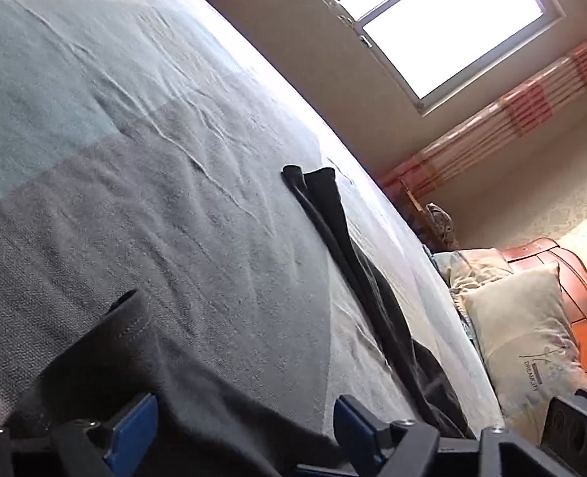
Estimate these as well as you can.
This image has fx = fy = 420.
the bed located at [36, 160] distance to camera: 20.0 centimeters
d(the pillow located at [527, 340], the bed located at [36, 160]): 137.8 centimeters
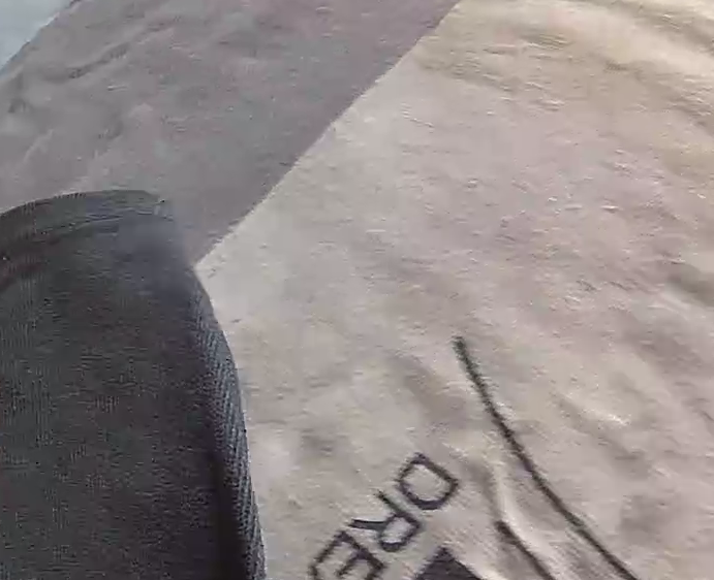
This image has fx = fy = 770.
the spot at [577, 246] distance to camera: 19.7 centimeters
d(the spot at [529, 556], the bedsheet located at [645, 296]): 7.0 centimeters
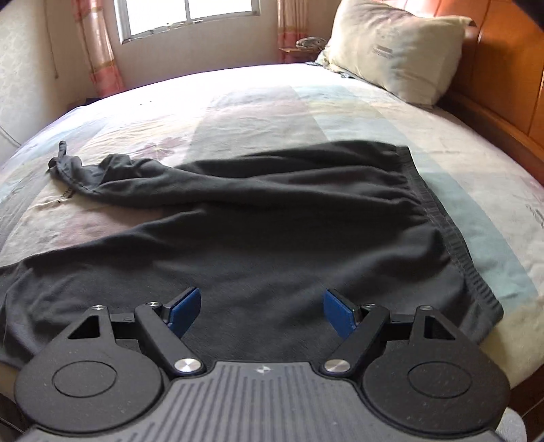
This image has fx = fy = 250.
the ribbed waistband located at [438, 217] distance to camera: 21.8 centimeters
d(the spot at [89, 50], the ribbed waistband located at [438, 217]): 296.4 centimeters
